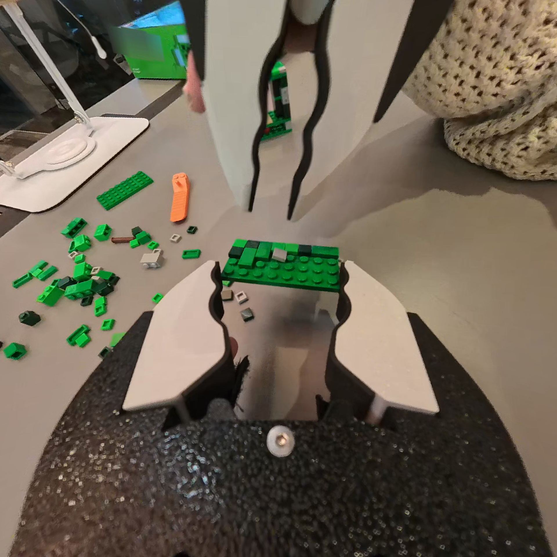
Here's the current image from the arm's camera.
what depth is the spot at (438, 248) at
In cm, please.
18.3 centimeters.
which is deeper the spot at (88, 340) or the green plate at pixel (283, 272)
The spot at (88, 340).
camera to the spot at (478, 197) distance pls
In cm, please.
20.3 centimeters.
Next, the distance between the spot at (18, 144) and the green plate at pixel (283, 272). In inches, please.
145.9 inches.
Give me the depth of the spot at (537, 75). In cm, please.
14.5 centimeters.
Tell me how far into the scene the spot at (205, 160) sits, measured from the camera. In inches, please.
11.9 inches.
